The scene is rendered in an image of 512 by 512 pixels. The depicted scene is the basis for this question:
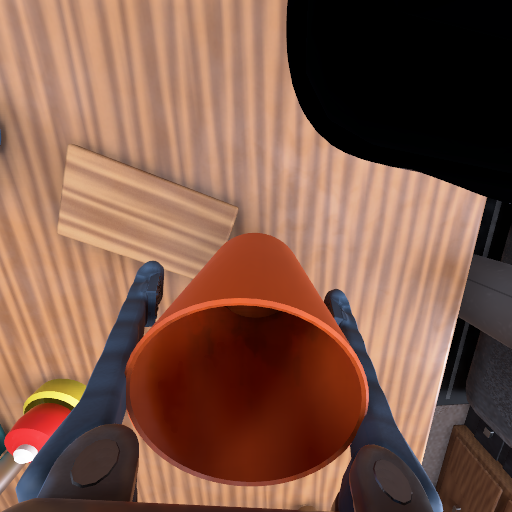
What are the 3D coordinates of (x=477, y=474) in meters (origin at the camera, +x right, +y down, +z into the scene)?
(1.291, 1.273, 1.268)

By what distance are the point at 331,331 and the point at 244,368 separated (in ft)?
0.34

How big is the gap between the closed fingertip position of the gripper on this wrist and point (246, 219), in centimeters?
15.7

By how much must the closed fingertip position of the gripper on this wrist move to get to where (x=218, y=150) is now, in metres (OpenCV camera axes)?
(-0.040, -0.166, 0.108)

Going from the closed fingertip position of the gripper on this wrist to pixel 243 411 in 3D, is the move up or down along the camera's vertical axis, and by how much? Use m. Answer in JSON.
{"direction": "down", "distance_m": 0.059}

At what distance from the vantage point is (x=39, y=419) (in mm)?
330

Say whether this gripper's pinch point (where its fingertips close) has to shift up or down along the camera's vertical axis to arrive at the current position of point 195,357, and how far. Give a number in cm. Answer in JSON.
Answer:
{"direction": "down", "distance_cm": 3.5}

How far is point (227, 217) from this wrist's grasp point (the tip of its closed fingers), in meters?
0.14

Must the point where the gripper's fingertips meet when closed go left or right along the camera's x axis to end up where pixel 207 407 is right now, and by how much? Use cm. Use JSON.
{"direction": "left", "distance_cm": 1.8}

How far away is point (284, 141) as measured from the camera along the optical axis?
0.28 m

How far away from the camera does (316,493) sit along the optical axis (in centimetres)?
48.8

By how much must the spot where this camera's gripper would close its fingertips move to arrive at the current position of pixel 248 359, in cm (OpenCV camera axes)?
(0.3, 4.7, -1.4)

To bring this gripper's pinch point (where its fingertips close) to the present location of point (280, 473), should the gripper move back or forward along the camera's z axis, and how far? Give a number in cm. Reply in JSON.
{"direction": "back", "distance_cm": 7.8}

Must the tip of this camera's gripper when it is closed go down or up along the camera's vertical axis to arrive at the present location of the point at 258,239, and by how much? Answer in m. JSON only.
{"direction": "up", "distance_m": 0.042}

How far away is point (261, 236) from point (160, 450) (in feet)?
0.45

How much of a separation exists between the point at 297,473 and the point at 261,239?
0.13 metres

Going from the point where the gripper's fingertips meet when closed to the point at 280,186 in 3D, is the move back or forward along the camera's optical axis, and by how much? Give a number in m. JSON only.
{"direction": "forward", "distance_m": 0.122}

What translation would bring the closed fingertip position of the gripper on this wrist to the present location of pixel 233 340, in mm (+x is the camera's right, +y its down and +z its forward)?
(-10, 38, 1)

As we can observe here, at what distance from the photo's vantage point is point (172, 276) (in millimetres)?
331

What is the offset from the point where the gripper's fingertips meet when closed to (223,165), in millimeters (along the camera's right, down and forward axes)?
(-35, -149, 113)
